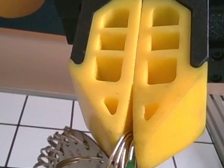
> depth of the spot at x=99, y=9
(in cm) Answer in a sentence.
The distance from the camera to the spot at x=99, y=9 is 12.7 cm.
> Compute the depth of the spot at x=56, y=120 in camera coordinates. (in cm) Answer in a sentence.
Along the camera's viewing axis, the spot at x=56, y=120 is 60.0 cm out.
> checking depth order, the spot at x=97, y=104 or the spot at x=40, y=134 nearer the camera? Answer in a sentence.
Between the spot at x=40, y=134 and the spot at x=97, y=104, the nearer to the camera turns out to be the spot at x=97, y=104.
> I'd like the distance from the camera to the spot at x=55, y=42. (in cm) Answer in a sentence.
The estimated depth of the spot at x=55, y=42 from the camera is 66.9 cm.
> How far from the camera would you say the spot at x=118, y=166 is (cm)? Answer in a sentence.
The image puts the spot at x=118, y=166 at a depth of 9.8 cm.
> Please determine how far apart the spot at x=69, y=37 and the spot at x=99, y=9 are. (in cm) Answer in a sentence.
The estimated distance from the spot at x=99, y=9 to the spot at x=69, y=37 is 5.0 cm.
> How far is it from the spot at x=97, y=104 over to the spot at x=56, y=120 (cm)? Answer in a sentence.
From the spot at x=97, y=104 to the spot at x=56, y=120 it is 51.2 cm.
